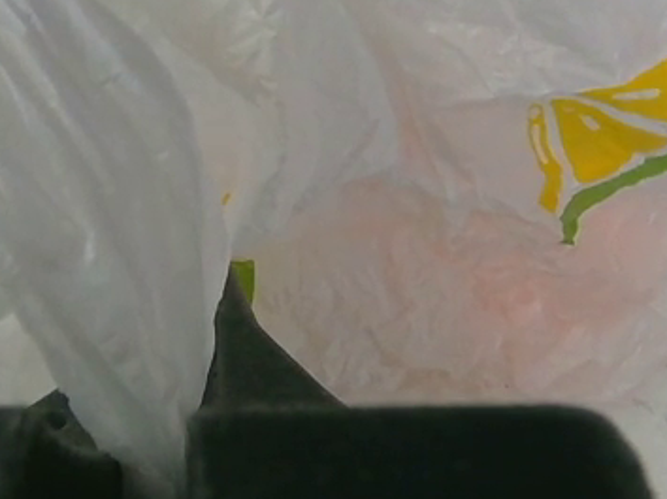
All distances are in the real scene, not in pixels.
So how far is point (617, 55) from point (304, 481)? 22.0 cm or so.
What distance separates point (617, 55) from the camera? Somewhere near 22.5 cm.
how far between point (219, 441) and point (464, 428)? Approximately 1.1 cm.
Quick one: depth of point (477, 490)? Point (477, 490) sits about 3.3 cm away.
